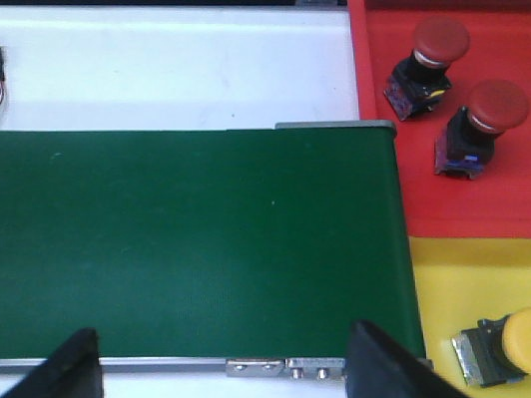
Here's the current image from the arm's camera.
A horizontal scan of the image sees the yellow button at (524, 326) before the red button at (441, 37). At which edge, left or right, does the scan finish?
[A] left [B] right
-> A
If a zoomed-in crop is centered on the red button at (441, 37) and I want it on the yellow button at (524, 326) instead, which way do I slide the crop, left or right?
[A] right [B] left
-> A
